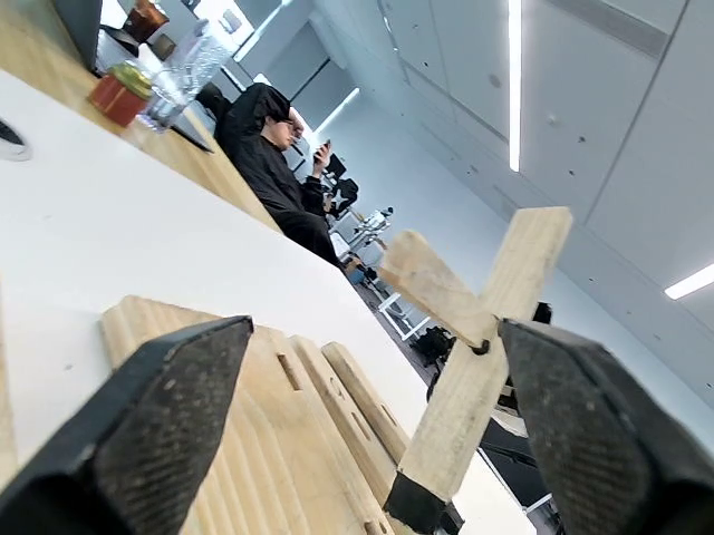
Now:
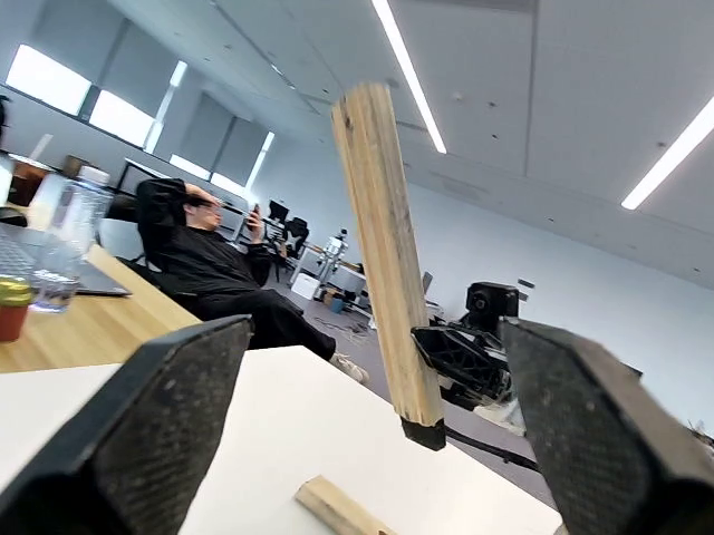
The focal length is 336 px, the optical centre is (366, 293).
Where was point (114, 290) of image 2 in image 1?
[199, 142]
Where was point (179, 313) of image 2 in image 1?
[244, 189]
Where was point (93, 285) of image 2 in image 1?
[184, 129]
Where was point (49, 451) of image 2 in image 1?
on the gripper
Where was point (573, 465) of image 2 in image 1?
on the gripper
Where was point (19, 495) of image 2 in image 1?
on the gripper
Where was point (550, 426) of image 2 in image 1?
on the gripper
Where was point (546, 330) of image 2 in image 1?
on the gripper
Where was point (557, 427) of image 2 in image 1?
on the gripper
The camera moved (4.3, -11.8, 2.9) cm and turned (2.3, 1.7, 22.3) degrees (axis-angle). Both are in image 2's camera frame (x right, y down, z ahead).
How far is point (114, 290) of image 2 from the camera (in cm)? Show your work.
Match in image 1: (199, 142)
Lens distortion: small
Corrected for the turn = (199, 142) rotated by (-2.3, -1.7, -22.3) degrees = (146, 231)
Disparity in y = 231 − 290 = -59 px
Pixels from centre = 231 − 293 = -62 px
Depth = (focal length × move down − pixels from centre × move ahead) / disparity = (336 × (-11.8) − (-62) × 2.9) / (-59) = (-3964.8 − (-179.8)) / (-59) = -3785 / (-59) = 64.2 cm
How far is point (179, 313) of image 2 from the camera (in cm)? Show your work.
Match in image 1: (244, 189)
Lens distortion: small
Corrected for the turn = (244, 189) rotated by (-2.3, -1.7, -22.3) degrees = (206, 258)
Disparity in y = 258 − 313 = -55 px
Pixels from centre = 258 − 293 = -35 px
Depth = (focal length × move down − pixels from centre × move ahead) / disparity = (336 × (-11.8) − (-35) × 2.9) / (-55) = (-3964.8 − (-101.5)) / (-55) = -3863.3 / (-55) = 70.2 cm
